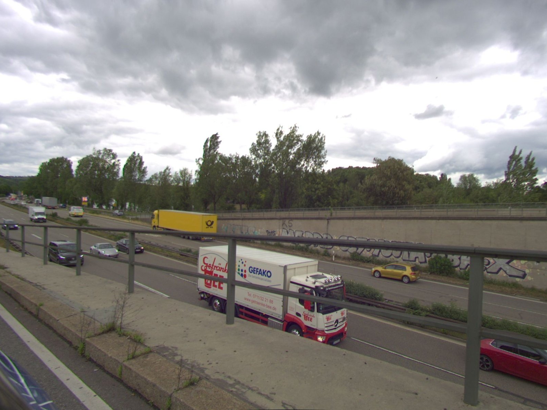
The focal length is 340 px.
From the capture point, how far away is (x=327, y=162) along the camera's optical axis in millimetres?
69852

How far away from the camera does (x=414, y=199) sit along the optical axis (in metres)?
44.4

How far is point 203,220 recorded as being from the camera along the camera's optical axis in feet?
161

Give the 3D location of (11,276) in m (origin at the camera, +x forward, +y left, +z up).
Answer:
(7.48, 5.55, -1.47)

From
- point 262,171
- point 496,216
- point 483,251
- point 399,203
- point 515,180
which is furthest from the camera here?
point 262,171

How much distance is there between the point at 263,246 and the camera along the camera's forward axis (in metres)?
47.8

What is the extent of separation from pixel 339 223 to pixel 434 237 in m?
10.8

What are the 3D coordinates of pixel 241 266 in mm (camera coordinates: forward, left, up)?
(17663, 1663, -3080)

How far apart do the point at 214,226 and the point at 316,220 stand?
1558 cm

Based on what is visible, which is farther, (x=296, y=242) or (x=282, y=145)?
(x=282, y=145)

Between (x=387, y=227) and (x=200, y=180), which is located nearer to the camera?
(x=387, y=227)

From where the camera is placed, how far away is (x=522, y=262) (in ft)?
88.9

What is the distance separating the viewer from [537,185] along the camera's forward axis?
40734 mm

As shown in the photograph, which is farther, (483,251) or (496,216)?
(496,216)

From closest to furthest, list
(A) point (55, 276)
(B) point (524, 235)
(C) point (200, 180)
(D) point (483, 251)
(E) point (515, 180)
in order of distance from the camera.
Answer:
(A) point (55, 276) → (B) point (524, 235) → (D) point (483, 251) → (E) point (515, 180) → (C) point (200, 180)

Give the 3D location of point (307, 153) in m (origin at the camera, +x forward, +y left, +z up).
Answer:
(66.68, -6.78, 9.74)

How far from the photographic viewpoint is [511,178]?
3659cm

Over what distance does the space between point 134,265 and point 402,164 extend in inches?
1362

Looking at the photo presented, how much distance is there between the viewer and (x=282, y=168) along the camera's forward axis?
60.9 meters

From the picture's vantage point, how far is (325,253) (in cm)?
4052

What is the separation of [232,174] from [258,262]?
5304 cm

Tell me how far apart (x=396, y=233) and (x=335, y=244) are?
7.60 meters

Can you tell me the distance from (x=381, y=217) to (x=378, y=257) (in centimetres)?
821
